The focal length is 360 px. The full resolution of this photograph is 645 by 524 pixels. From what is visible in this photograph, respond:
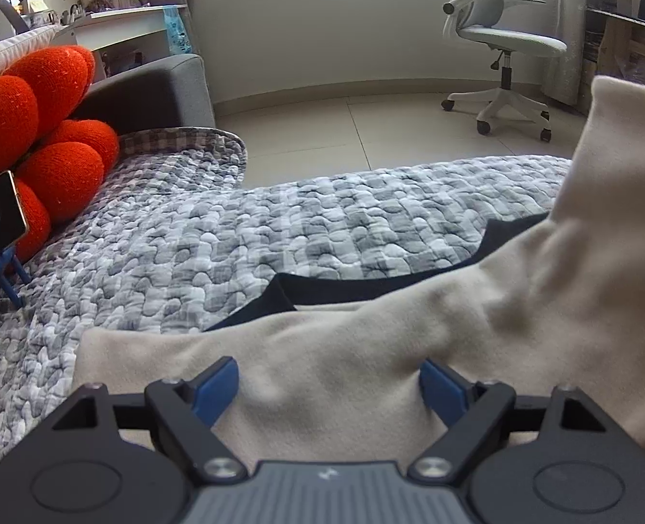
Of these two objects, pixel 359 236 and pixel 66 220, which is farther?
pixel 66 220

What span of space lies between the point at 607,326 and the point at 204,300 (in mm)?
245

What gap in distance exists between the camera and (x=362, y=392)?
0.150 meters

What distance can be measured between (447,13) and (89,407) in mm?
1668

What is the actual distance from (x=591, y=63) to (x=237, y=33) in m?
2.051

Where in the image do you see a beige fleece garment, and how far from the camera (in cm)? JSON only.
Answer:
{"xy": [381, 363], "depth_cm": 15.7}

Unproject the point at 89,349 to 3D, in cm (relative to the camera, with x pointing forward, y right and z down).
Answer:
(13.9, -10.9, 4.0)

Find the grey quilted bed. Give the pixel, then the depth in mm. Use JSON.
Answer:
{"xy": [284, 228], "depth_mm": 291}

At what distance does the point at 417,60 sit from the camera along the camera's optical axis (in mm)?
1827

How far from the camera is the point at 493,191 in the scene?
0.298m

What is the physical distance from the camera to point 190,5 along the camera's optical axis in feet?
5.051

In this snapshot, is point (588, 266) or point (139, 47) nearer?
point (588, 266)

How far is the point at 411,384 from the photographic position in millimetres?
150

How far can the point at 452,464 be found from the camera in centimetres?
5.9

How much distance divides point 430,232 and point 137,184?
39.8cm

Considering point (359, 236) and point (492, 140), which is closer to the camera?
point (359, 236)

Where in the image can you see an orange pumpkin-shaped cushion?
[29, 131]

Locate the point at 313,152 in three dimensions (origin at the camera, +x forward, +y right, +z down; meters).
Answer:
(1.409, -0.037, -0.442)

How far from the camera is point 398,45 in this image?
177.2cm

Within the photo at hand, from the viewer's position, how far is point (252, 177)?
4.323 feet
